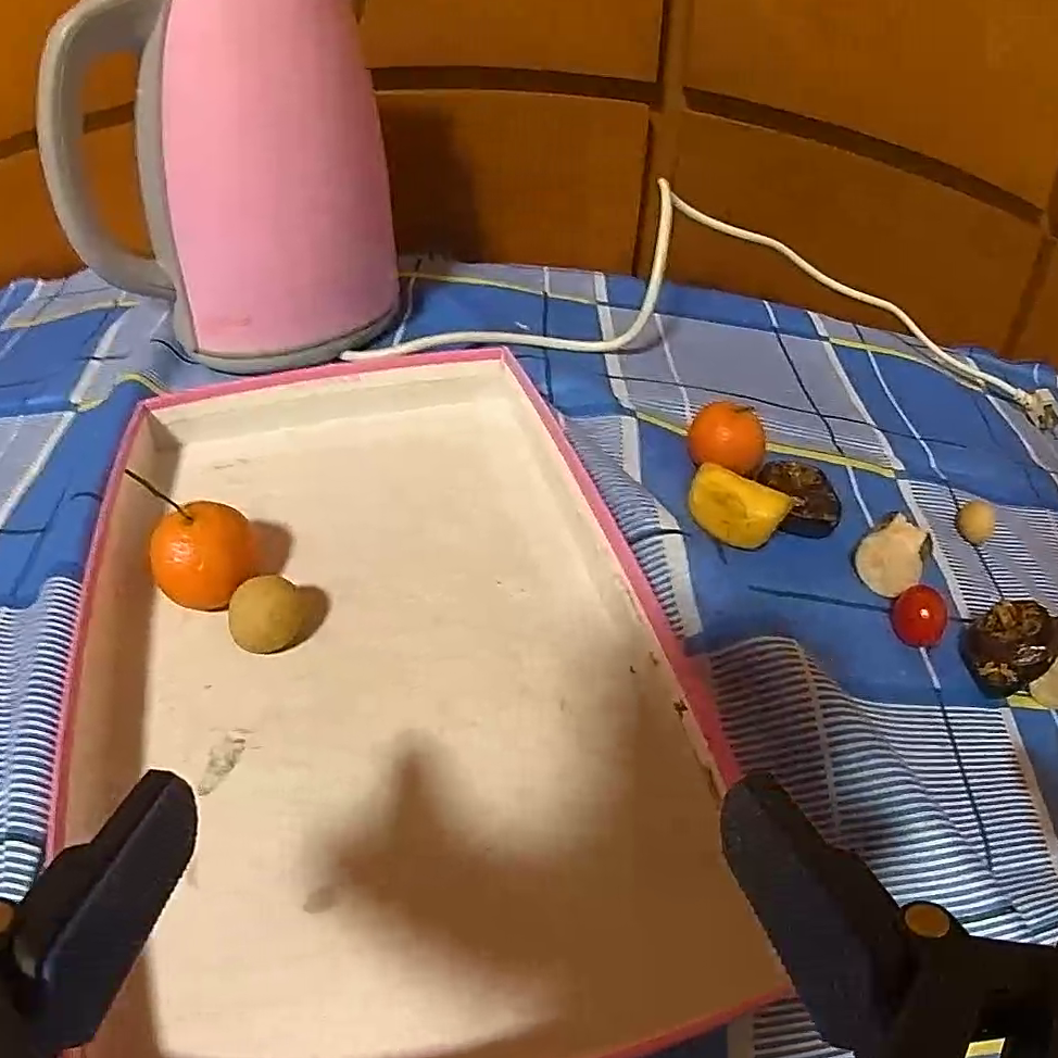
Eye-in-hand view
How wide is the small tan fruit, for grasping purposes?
27 mm.

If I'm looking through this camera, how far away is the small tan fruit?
216 mm.

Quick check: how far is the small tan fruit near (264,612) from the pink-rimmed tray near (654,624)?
127 mm.

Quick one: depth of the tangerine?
222 mm.

